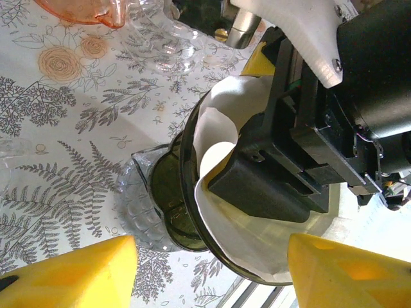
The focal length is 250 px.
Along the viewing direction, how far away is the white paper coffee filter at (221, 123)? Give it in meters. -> 0.108 meters
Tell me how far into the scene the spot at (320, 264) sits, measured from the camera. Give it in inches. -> 2.7 inches
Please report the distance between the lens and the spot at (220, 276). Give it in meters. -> 0.279 meters
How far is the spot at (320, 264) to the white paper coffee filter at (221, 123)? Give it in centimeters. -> 6.4 centimeters
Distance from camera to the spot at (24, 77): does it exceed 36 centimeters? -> No
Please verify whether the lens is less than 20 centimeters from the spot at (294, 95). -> Yes
